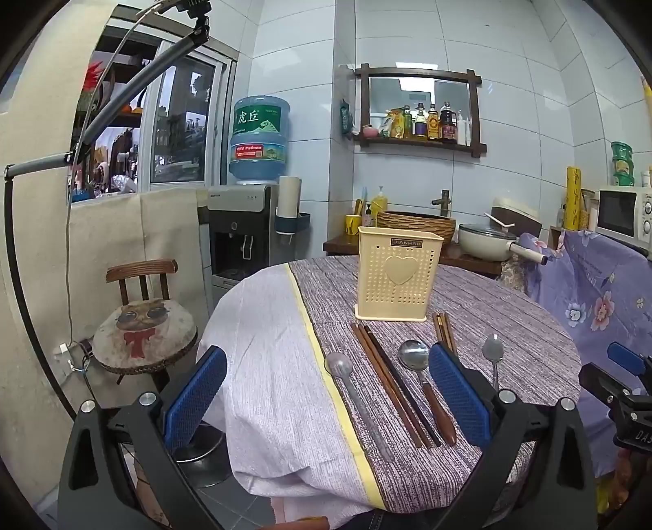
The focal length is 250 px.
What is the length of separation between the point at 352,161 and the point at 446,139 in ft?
1.824

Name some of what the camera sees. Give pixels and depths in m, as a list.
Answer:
- wooden chair (142,326): 0.512 m
- cream perforated utensil holder (398,275): 0.397 m
- grey metal spoon (354,401): 0.244 m
- steel spoon (493,357): 0.300 m
- wooden-handled spoon (426,385): 0.260 m

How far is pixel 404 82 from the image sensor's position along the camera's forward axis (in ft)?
3.643

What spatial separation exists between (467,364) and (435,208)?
118.1 centimetres

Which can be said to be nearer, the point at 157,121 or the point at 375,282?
the point at 375,282

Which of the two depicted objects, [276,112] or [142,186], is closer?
[142,186]

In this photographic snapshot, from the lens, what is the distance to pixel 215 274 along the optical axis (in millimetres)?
1075

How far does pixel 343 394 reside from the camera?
0.256 m

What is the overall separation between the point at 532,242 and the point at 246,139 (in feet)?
4.090

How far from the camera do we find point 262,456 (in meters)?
0.194

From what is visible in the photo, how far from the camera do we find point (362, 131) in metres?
1.239

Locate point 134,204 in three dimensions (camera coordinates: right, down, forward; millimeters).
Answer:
(-681, -245, 669)

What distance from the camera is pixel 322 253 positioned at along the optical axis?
1179 millimetres

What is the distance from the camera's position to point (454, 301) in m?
0.509

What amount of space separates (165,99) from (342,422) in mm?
1237

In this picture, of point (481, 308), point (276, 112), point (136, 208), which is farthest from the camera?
point (276, 112)

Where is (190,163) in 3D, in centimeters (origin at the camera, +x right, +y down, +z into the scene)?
(-62.6, -50.7, 94.5)

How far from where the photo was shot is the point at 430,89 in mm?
1072
